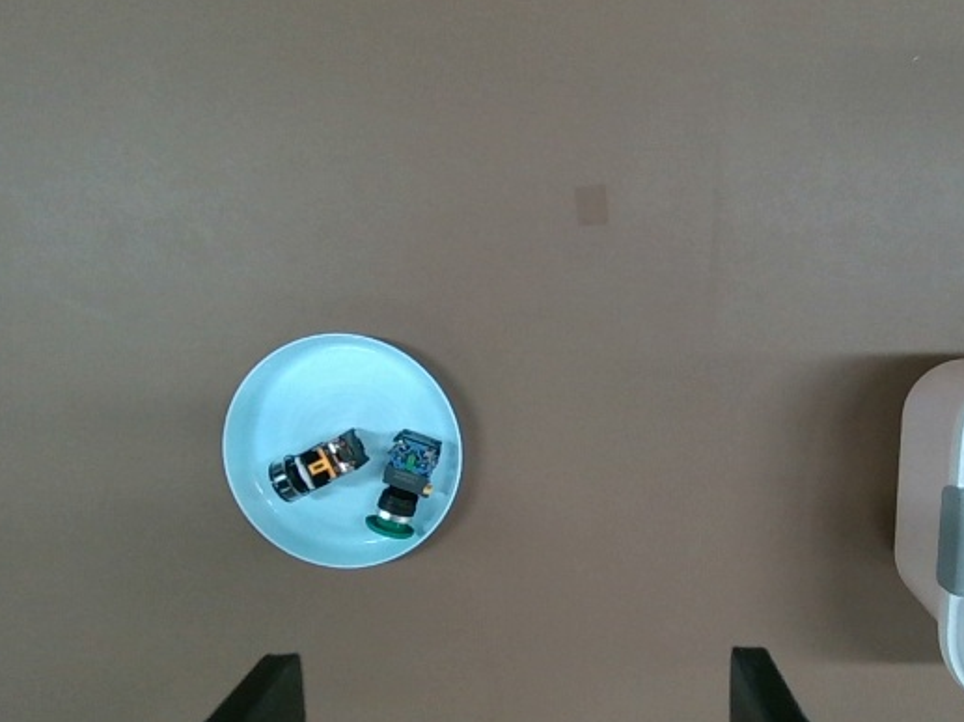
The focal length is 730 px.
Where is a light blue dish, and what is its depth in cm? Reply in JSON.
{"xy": [330, 383], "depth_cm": 56.7}
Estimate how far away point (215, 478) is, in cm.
57.8
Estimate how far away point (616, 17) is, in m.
0.532
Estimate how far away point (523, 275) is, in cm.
55.7
